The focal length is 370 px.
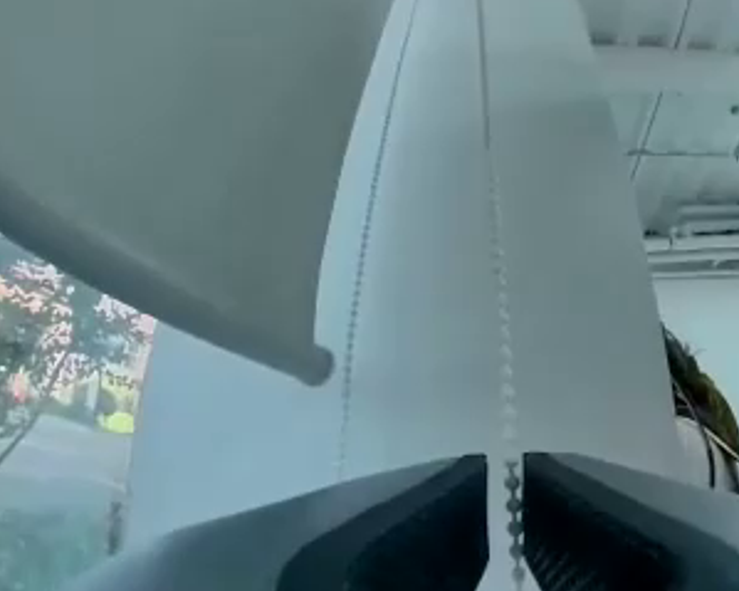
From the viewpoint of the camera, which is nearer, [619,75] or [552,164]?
[552,164]

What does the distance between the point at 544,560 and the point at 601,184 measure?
226 millimetres

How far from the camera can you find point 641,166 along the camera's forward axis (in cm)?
166.1

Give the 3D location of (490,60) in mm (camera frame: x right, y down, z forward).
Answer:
(96, -212, 285)

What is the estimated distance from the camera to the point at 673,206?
1877mm

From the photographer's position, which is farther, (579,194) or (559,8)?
(559,8)

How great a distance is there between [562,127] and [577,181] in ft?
0.179

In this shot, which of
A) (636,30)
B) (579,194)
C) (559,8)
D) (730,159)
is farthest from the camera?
(730,159)

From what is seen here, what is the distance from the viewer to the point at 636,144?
1526mm

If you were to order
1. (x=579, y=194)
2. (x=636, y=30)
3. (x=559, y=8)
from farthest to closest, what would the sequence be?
(x=636, y=30), (x=559, y=8), (x=579, y=194)

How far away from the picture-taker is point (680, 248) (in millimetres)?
1746

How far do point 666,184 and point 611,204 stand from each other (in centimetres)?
229.5

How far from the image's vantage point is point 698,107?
1.186 m

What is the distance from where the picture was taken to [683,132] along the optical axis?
134.3 centimetres

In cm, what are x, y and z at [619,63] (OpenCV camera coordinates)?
(91.1, -92.7, 106.9)

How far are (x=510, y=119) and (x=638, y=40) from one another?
148.3 centimetres

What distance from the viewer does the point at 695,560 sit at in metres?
0.038

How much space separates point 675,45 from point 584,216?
1.609 m

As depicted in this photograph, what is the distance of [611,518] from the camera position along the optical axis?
0.057 m

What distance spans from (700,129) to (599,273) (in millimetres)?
2037

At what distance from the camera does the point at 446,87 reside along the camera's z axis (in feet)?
0.933

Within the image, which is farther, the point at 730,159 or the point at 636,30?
the point at 730,159

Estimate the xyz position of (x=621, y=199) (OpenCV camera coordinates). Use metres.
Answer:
(0.163, -0.065, 0.203)
